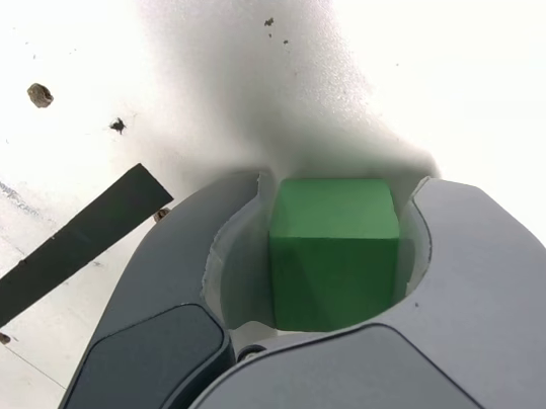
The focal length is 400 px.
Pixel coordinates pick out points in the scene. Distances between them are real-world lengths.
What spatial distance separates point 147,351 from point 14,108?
125mm

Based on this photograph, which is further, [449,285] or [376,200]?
[376,200]

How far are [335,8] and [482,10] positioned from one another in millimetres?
44

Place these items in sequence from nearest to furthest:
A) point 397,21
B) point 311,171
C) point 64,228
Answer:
point 397,21, point 311,171, point 64,228

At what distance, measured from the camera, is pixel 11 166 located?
15.9 centimetres

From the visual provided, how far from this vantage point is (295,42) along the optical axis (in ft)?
0.42

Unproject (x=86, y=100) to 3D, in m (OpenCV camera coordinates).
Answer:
(-0.068, -0.038, 0.143)

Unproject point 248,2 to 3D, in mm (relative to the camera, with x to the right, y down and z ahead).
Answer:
(-8, -63, 124)

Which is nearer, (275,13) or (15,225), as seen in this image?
(275,13)

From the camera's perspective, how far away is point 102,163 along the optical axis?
15.5cm

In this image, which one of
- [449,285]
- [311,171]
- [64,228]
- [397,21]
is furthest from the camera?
[64,228]

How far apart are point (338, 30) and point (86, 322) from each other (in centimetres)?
18.3

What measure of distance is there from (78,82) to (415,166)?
125 millimetres

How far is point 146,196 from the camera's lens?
161 mm

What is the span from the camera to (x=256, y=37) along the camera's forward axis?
12.8 cm

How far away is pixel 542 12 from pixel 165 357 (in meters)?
0.14

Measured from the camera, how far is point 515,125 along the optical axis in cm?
13.6

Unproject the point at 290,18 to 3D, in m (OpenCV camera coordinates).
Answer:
(0.005, -0.058, 0.125)

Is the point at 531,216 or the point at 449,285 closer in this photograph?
the point at 449,285

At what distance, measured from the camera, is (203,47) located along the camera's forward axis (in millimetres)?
131

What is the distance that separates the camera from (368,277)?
0.371 feet

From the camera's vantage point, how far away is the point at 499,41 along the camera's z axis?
0.405 ft

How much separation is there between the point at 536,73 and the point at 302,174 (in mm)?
82
